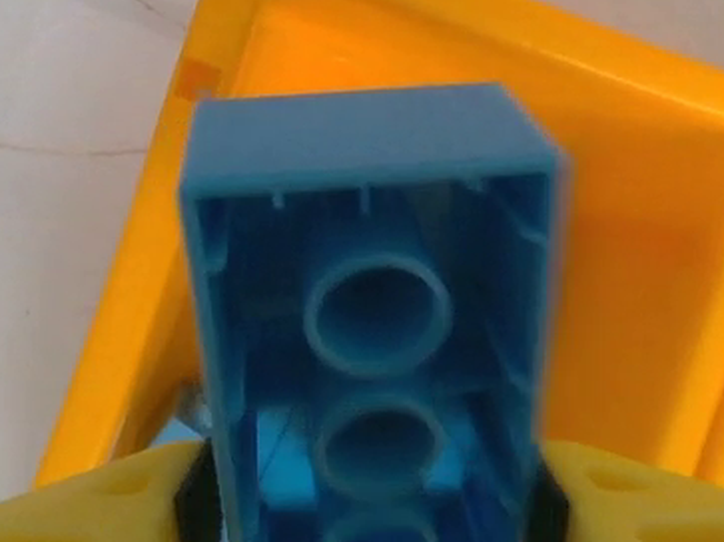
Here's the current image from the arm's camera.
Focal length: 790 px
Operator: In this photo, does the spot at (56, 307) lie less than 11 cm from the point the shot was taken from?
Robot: no
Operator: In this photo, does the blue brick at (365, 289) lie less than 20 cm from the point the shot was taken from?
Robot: yes
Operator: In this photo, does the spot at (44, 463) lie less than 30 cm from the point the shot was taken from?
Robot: yes
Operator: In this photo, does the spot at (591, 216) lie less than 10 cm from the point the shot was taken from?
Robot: no
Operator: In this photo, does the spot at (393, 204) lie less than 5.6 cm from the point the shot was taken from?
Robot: no
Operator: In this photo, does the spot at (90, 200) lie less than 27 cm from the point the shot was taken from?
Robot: yes
